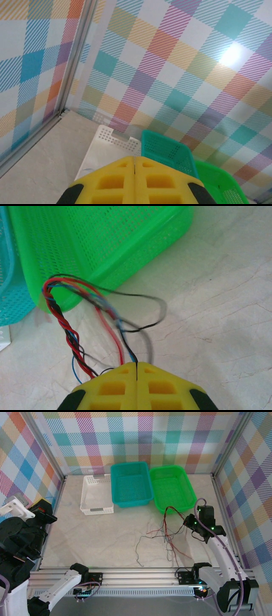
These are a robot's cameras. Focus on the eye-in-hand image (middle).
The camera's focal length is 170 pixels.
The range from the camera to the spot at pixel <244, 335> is 18.3 centimeters.
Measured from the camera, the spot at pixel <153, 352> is 23.5 centimeters away.
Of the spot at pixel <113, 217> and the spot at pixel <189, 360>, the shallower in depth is the spot at pixel <189, 360>.
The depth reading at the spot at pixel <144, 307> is 24.8 centimeters.
